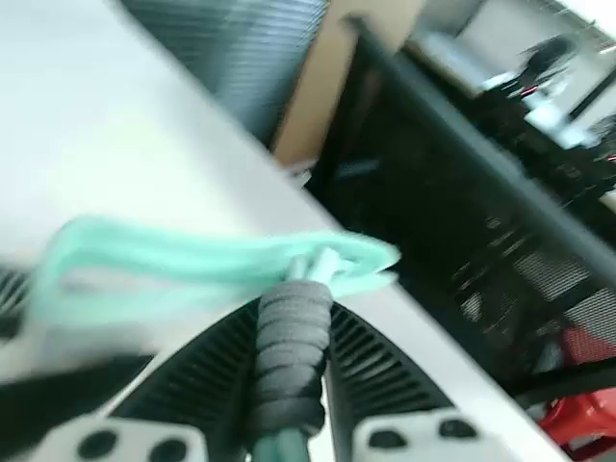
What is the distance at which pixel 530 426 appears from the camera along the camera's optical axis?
1.494 feet

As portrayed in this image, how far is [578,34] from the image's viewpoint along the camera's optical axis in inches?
66.96

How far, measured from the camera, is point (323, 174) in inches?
26.41

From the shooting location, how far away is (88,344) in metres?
0.30

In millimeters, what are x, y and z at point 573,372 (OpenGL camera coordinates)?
(279, -153, -474)

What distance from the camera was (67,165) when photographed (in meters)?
0.39

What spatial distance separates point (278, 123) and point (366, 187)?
66.7 centimetres

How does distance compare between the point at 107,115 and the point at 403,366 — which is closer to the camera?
the point at 403,366

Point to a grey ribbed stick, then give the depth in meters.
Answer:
(289, 346), 0.107 meters

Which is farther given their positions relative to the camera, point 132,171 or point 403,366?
point 132,171

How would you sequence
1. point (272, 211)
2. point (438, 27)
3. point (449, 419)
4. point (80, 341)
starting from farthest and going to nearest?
point (438, 27)
point (272, 211)
point (80, 341)
point (449, 419)

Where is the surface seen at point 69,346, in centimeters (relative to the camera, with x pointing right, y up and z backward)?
(-16.6, -7.7, -29.2)

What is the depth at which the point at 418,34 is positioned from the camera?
1.44m

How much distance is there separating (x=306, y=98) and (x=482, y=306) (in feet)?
2.58

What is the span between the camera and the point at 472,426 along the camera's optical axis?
78 millimetres

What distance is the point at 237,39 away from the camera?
0.93m

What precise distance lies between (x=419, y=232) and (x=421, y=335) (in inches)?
5.16

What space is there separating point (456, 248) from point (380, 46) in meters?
0.23
